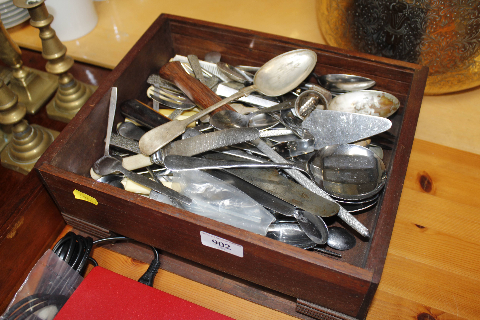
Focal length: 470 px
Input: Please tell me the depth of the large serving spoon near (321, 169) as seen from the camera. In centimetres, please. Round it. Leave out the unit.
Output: 47
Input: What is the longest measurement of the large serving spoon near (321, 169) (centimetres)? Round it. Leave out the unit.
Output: 22
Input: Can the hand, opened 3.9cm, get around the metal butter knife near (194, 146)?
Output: yes
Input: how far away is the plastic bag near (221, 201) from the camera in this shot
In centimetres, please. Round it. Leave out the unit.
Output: 46
